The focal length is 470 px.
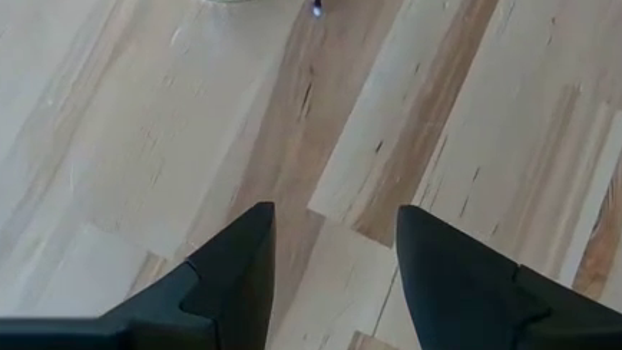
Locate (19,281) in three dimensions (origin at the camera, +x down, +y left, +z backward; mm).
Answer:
(46, 125, -199)

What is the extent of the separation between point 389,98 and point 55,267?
0.168 metres

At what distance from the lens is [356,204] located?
21.6 centimetres

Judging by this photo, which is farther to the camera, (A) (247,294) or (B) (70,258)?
(B) (70,258)

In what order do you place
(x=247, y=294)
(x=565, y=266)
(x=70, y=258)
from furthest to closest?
(x=565, y=266) → (x=70, y=258) → (x=247, y=294)

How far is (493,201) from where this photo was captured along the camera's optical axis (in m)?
0.223

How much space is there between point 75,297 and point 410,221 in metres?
0.165

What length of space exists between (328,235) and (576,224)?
12.1 centimetres

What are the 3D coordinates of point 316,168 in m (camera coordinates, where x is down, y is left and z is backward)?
(-0.003, -0.002, -0.215)

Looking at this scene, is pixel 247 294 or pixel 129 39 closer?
pixel 247 294

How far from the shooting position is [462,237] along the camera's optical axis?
3.48 inches

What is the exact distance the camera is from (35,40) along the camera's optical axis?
20.6 centimetres

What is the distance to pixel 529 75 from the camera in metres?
0.230

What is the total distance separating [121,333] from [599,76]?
263 millimetres

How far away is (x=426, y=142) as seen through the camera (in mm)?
222

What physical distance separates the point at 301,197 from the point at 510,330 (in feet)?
0.507

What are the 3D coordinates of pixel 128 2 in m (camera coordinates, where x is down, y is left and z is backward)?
(-0.081, 0.086, -0.211)

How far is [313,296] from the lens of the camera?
212mm

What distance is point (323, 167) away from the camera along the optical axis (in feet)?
0.708

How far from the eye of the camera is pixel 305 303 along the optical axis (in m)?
0.211

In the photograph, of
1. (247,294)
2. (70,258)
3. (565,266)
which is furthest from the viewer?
(565,266)

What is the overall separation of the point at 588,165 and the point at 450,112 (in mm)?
74
